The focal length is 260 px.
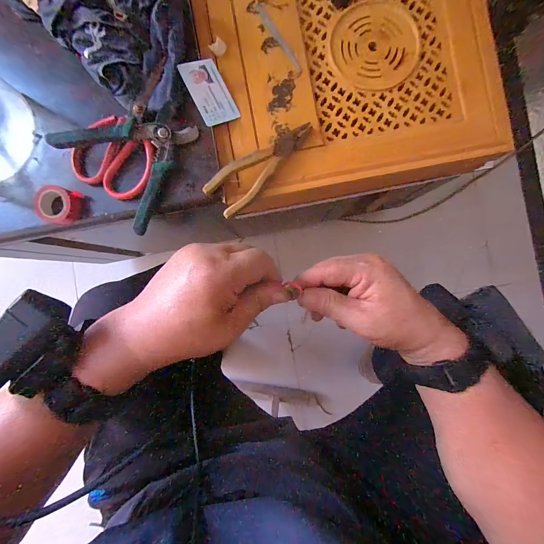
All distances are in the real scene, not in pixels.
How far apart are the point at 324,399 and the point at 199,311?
679mm

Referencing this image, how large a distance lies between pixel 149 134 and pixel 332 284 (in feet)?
1.004

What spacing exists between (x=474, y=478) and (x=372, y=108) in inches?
17.58

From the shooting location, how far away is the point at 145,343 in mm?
183

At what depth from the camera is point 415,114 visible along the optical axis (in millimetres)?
381

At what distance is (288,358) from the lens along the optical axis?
0.761 metres

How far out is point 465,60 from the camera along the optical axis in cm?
37.7

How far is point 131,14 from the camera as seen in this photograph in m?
0.330

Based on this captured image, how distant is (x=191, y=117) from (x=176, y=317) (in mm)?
301

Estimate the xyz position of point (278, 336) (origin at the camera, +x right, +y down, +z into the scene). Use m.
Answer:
(0.019, 0.186, 0.763)

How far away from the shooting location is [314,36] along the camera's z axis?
382 mm

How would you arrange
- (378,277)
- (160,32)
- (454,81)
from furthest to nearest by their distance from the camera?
(454,81) > (160,32) > (378,277)

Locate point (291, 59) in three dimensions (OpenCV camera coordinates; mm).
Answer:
(28, -306, 379)

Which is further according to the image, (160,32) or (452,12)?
(452,12)

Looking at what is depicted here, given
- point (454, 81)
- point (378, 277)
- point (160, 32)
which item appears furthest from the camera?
point (454, 81)

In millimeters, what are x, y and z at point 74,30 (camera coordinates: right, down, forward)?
(-247, -301, 329)

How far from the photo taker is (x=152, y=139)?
0.345m

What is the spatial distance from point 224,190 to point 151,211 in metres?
0.103

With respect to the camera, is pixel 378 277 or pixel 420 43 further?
pixel 420 43

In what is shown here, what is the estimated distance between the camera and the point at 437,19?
1.256ft

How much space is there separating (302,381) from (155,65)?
0.752 meters

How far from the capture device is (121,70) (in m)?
0.343
